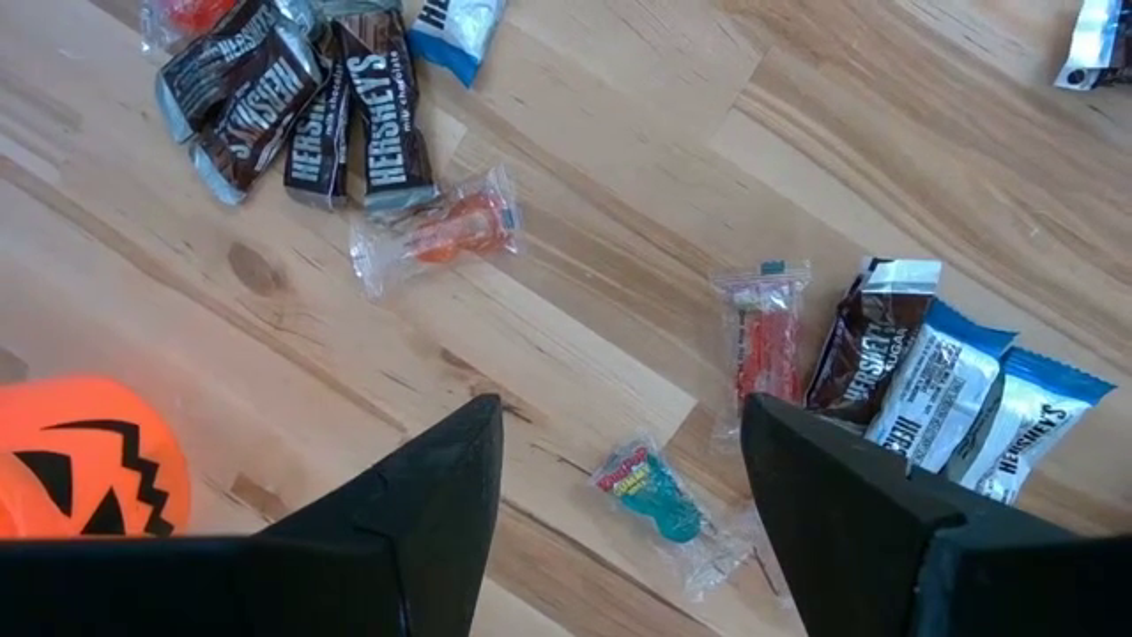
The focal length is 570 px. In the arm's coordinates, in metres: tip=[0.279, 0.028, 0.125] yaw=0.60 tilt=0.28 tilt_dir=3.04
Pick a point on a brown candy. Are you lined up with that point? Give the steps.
Brown candy: at (237, 144)
Where the gripper would land: (673, 304)
Gap right in the image ~ -0.184 m
Gap up in the image ~ 0.067 m
Image right, in the arm's axes = (cos(yaw), sin(yaw)) = (cos(0.60), sin(0.60)) = (0.825, 0.565)
Image up, in the arm's axes = (-sin(yaw), cos(yaw)) = (-0.565, 0.825)
Move = gap right * image right + gap up * image up = -0.184 * (0.825, 0.565) + 0.067 * (-0.565, 0.825) = (-0.190, -0.049) m
New position = tip + move = (0.279, 0.028) + (-0.190, -0.049) = (0.089, -0.021) m
Distance to move = sqrt((-0.190)**2 + (-0.049)**2) = 0.196 m
Lined up (within 0.02 m)? 0.196 >= 0.02, so no
